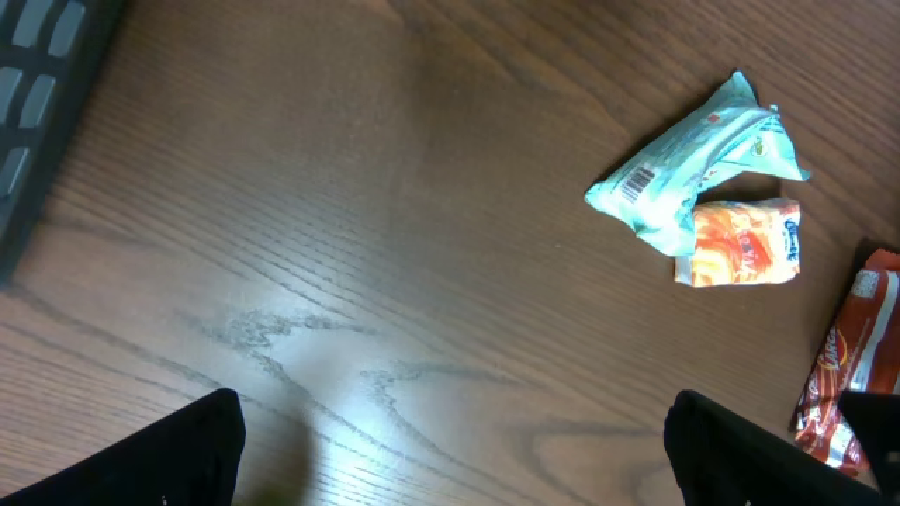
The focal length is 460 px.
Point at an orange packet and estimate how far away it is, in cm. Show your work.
Position in the image: (748, 232)
Edges: (696, 244), (797, 240)
Size in the image = √((797 - 696)² + (244 - 240)²) = 101 px
Physical size ≈ 6.6 cm
Distance from the camera = focal length · physical size / size in the image = 460 · 6.6 / 101 = 30.1 cm
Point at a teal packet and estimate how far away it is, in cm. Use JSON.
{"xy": [729, 141], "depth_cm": 26.1}
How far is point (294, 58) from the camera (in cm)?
26.6
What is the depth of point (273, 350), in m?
0.29
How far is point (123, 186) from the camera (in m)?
0.27
